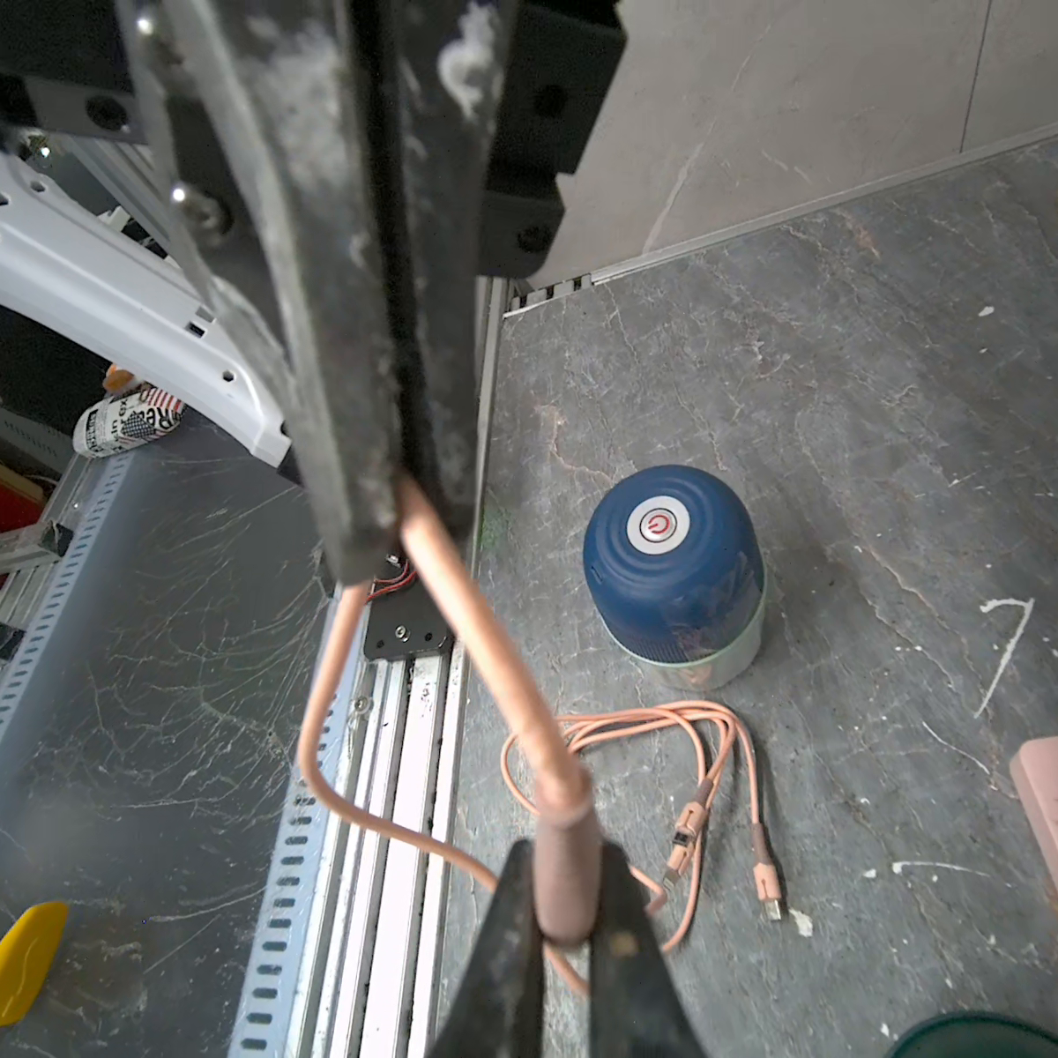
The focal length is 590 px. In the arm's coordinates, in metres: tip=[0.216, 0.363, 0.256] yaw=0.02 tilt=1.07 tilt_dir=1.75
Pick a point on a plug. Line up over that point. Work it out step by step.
Plug: at (567, 825)
Spot straight below the gripper: (579, 868)
Error right in the image: about 0.007 m (as if seen from straight overhead; perspective puts the point's pixel left of the landing spot)
Error up in the image: about 0.001 m
Image right, in the arm's axes = (cos(yaw), sin(yaw)) = (cos(0.02), sin(0.02)) = (1.000, 0.020)
Image up, in the arm's axes = (-sin(yaw), cos(yaw)) = (-0.020, 1.000)
Move = error right * image right + error up * image up = 0.007 * (1.000, 0.020) + 0.001 * (-0.020, 1.000) = (0.007, 0.001) m
Target = tip + move = (0.216, 0.363) + (0.007, 0.001) = (0.223, 0.364) m
Distance to move = sqrt(0.007^2 + 0.001^2) = 0.007 m
Lined up before moving (within 0.02 m)? 0.007 < 0.02, so yes
